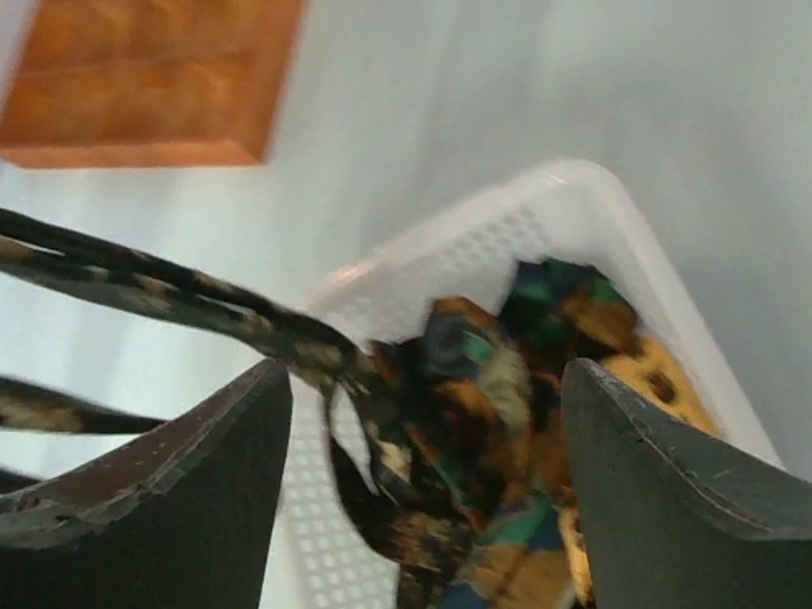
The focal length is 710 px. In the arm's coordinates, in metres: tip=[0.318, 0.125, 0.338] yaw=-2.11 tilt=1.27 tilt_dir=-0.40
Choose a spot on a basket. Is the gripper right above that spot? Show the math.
Basket: pixel (561, 214)
Going straight down, the gripper lands at: (662, 487)
Error right in the image ≈ -0.026 m
Error up in the image ≈ 0.149 m
Image right, in the arm's axes = (cos(yaw), sin(yaw)) = (cos(-2.11), sin(-2.11)) = (-0.513, -0.858)
Image up, in the arm's axes = (-sin(yaw), cos(yaw)) = (0.858, -0.513)
Move = error right × image right + error up × image up = -0.026 × (-0.513, -0.858) + 0.149 × (0.858, -0.513) = (0.141, -0.054) m
New position = tip + move = (0.318, 0.125) + (0.141, -0.054) = (0.459, 0.071) m
Length of the move = √(0.141² + (-0.054)²) = 0.151 m
Lined up (within 0.02 m)? 0.151 ≥ 0.02, so no
